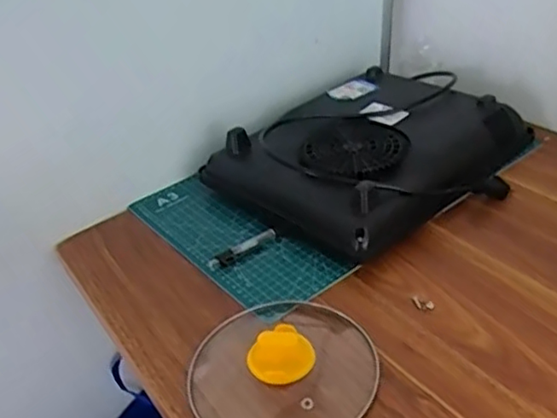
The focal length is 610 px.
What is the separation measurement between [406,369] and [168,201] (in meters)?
0.388

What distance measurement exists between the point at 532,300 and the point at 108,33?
17.57 inches

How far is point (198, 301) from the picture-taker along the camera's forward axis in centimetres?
60.3

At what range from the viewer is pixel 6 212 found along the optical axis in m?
0.720

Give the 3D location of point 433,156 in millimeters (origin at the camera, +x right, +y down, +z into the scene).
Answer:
(177, -60, 699)

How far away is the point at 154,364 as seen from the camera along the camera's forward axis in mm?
561

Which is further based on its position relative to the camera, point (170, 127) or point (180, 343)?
point (170, 127)

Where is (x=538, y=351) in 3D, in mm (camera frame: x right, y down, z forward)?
(217, 118, 510)

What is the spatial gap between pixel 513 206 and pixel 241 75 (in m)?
0.386

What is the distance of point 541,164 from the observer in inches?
28.83

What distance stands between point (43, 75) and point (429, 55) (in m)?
0.628

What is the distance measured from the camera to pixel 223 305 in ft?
1.930

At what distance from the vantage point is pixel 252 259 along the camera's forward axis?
655 mm

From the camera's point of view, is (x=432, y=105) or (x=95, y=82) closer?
(x=95, y=82)

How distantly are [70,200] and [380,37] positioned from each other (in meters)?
0.518

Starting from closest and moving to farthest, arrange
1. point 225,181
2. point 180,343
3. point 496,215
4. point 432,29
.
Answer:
point 180,343, point 496,215, point 225,181, point 432,29

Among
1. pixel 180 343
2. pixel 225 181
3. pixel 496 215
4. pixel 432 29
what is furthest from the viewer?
pixel 432 29

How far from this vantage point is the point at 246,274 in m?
0.638

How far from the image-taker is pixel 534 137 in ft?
2.559

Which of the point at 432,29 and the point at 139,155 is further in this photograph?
the point at 432,29

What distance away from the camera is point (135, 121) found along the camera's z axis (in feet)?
2.355

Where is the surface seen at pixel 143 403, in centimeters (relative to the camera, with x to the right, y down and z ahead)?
(-21.1, 30.3, 96.3)

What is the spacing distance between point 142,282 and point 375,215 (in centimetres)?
25.0
